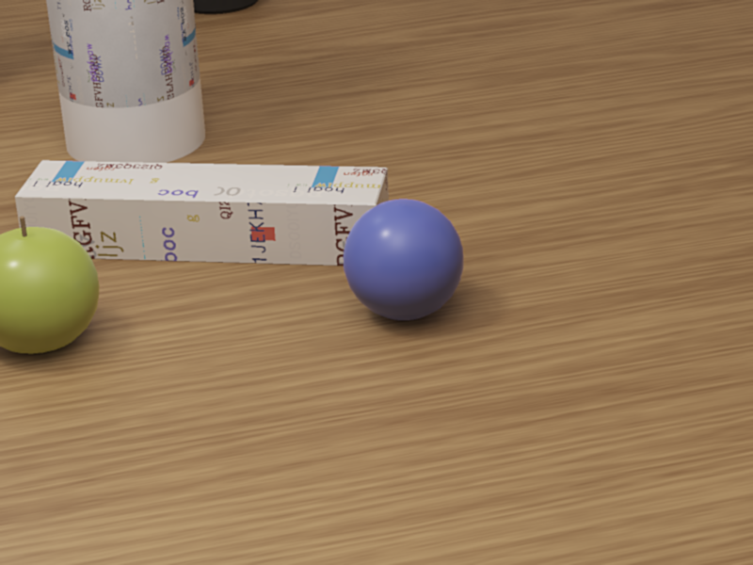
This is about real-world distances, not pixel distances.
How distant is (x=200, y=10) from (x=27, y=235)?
493mm

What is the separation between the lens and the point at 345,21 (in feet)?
4.158

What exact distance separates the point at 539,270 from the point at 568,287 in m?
0.024

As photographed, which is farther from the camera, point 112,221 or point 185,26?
point 185,26

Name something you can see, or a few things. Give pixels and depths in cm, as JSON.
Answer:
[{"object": "box", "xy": [203, 209], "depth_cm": 91.4}]

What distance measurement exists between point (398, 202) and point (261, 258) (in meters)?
0.110

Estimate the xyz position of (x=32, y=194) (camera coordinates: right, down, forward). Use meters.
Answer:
(-0.187, -0.048, 0.927)

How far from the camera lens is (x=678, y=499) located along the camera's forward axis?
0.720m

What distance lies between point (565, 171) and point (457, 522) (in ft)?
1.165

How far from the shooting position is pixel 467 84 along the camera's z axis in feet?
3.760

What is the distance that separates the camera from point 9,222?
985 mm

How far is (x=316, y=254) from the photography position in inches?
36.15

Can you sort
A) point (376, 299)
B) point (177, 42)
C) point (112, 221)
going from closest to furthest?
1. point (376, 299)
2. point (112, 221)
3. point (177, 42)

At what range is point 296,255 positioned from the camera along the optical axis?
3.019 ft

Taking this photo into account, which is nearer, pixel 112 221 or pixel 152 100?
pixel 112 221

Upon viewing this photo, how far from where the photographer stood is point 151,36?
3.320 ft

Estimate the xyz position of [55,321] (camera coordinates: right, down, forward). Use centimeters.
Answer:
(-15.5, 1.9, 82.2)

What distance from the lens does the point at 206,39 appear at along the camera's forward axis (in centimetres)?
124.5
